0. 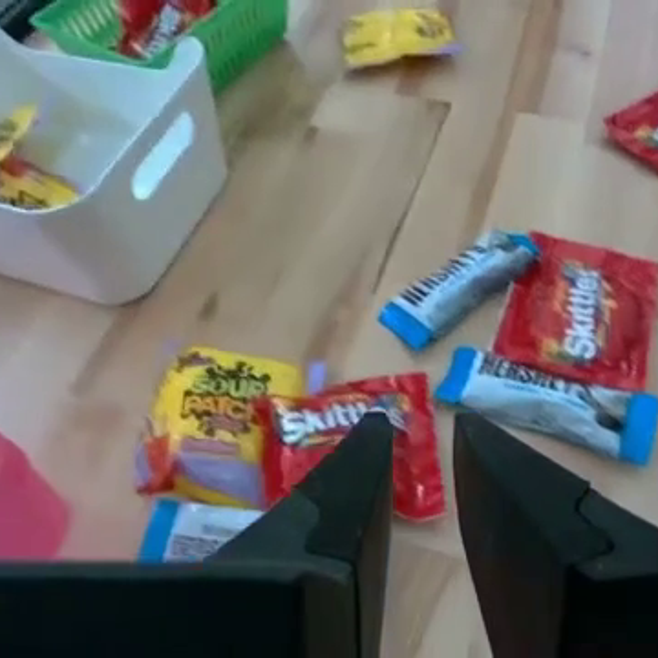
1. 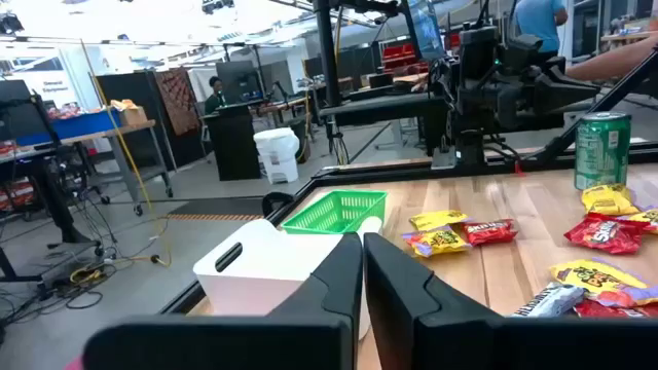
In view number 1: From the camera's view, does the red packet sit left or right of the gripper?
right

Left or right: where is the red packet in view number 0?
right

